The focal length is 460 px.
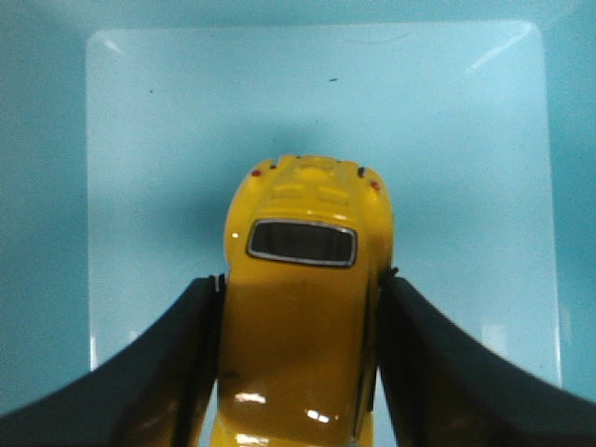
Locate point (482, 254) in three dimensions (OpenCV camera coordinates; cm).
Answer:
(8.8, 2.5, 22.0)

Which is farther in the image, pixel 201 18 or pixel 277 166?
pixel 201 18

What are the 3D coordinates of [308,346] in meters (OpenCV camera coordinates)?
(0.002, 0.033, 0.105)

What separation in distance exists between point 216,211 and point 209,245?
0.053 ft

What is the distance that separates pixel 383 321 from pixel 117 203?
6.04 inches

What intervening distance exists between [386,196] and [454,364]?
5.3 cm

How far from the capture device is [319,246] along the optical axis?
0.355ft

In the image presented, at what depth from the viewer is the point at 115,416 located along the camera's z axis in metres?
0.063

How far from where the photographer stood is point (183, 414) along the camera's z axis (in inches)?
3.55

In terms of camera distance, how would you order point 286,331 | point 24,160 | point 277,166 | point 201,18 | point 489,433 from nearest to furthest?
point 489,433 < point 286,331 < point 277,166 < point 24,160 < point 201,18

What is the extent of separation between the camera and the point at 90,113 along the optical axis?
219 mm

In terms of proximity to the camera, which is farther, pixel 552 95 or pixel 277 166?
pixel 552 95

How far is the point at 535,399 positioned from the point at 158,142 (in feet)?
0.634

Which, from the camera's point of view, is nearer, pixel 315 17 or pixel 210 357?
pixel 210 357

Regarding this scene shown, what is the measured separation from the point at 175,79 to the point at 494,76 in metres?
0.155

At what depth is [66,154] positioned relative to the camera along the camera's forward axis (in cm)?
19.9

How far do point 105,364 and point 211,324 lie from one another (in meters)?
0.034

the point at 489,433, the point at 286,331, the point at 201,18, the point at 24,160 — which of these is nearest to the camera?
the point at 489,433

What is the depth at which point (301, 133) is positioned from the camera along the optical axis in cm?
22.1

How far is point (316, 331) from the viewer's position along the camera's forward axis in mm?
105

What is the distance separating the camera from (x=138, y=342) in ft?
0.279

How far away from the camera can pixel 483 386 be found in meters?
0.069

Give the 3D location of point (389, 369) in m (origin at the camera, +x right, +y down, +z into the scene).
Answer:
(0.021, 0.038, 0.106)
